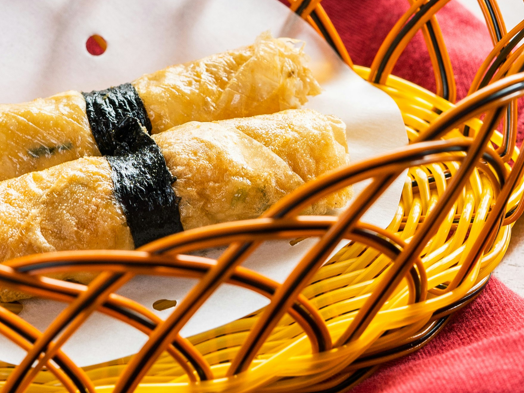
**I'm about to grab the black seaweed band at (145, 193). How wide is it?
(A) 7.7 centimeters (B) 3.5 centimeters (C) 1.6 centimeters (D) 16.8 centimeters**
C

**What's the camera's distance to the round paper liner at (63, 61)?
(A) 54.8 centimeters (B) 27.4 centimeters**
A

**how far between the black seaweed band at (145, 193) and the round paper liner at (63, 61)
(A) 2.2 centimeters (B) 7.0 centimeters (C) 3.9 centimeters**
B

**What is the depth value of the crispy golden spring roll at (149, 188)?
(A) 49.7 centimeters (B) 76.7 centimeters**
A

